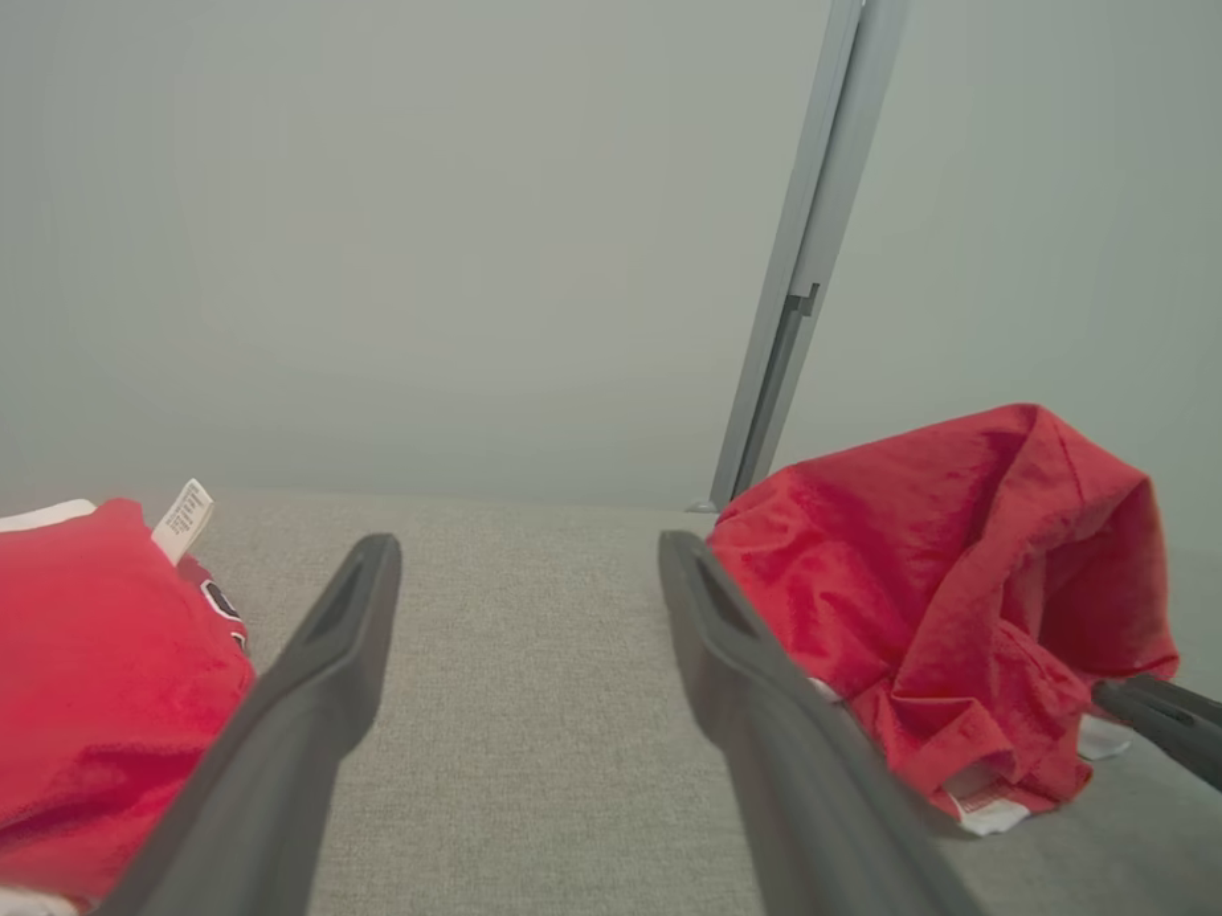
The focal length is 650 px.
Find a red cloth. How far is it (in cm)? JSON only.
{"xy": [943, 553], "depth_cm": 27.6}
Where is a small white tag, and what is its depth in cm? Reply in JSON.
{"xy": [184, 520], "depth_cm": 26.3}
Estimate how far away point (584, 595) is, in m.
0.343
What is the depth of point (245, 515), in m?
0.392
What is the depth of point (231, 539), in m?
0.362
